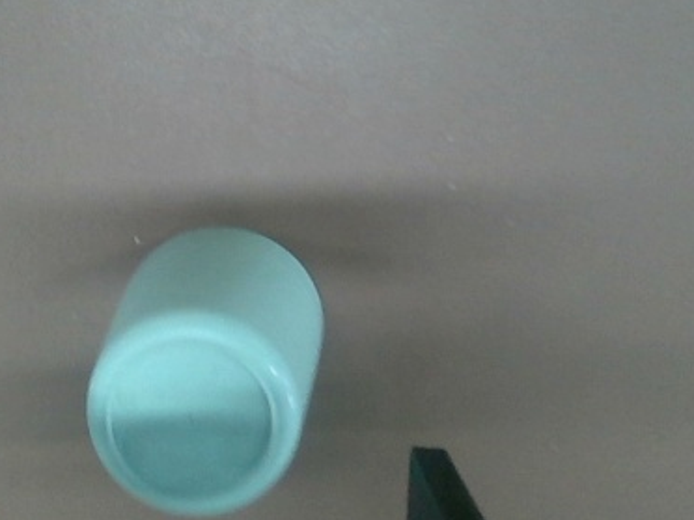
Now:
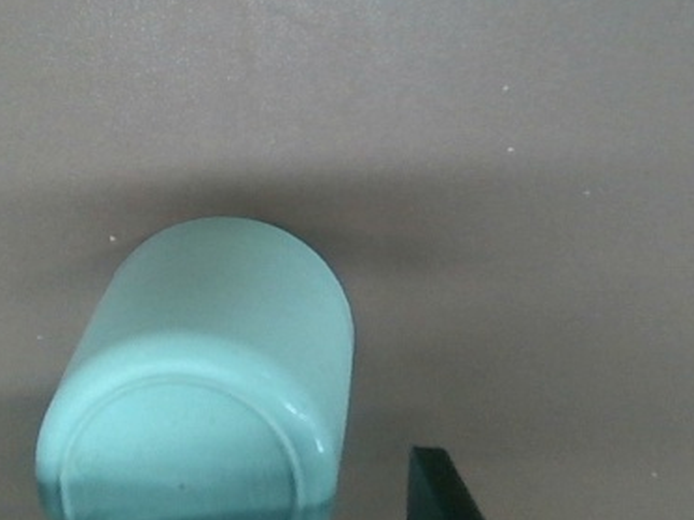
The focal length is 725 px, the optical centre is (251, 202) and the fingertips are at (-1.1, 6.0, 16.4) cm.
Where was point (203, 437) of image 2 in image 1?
[207, 384]
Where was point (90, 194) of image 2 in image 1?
[119, 205]
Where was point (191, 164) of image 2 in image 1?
[202, 185]
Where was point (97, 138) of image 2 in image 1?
[128, 161]
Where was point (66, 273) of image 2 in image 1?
[98, 265]
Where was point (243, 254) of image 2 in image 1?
[241, 255]
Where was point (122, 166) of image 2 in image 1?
[147, 184]
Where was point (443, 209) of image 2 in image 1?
[398, 229]
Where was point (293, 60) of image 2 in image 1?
[286, 108]
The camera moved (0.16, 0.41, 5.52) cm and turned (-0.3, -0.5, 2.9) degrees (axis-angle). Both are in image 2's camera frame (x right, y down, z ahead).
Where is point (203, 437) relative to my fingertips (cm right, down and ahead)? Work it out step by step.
Match in image 1: (207, 384)
Lens distortion: small
Without the rotation = (207, 384) rotated by (0.3, 0.5, -2.9) degrees = (223, 382)
Disparity in y = 382 - 437 = -55 px
Pixels from centre = 382 - 202 = 180 px
Depth = (focal length · move down - pixels from centre · move ahead) / disparity = (725 · 0.41 - 180 · 5.52) / (-55) = (297.25 - 993.6) / (-55) = -696.35 / (-55) = 12.7 cm
Right of the camera = (x - centre x) · depth / focal length = (203 - 251) · 12.7 / 725 = -0.8 cm
Down from the camera = (y - centre y) · depth / focal length = (437 - 202) · 12.7 / 725 = 4.1 cm
Offset = (right, down, depth) - fingertips = (-0.8, 4.1, 12.7) - (-1.1, 6.0, 16.4) = (0.3, -1.9, -3.7) cm
Between the fingers? no
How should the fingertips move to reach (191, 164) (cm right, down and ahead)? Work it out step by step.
Match in image 1: (202, 185)
Lens distortion: small
Without the rotation = (202, 185) rotated by (0.3, 0.5, -2.9) degrees = (207, 184)
Disparity in y = 184 - 164 = 20 px
Pixels from centre = 184 - 202 = -18 px
Depth = (focal length · move down - pixels from centre · move ahead) / disparity = (725 · 0.41 - (-18) · 5.52) / 20 = (297.25 - (-99.36)) / 20 = 396.61 / 20 = 19.8 cm
Right of the camera = (x - centre x) · depth / focal length = (191 - 251) · 19.8 / 725 = -1.6 cm
Down from the camera = (y - centre y) · depth / focal length = (164 - 202) · 19.8 / 725 = -1.0 cm
Offset = (right, down, depth) - fingertips = (-1.6, -1.0, 19.8) - (-1.1, 6.0, 16.4) = (-0.5, -7.0, 3.4) cm
Between the fingers? no
